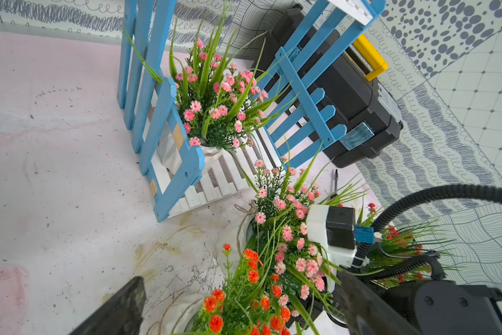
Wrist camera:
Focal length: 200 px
**Question:** How far is the rack at column 159, row 124 from the end of the gripper fingers?
[A] 404 mm
[B] 185 mm
**Answer:** B

**Question:** How far is the orange plant at column 249, row 321 from the end of the gripper fingers?
[A] 50 mm
[B] 79 mm
**Answer:** B

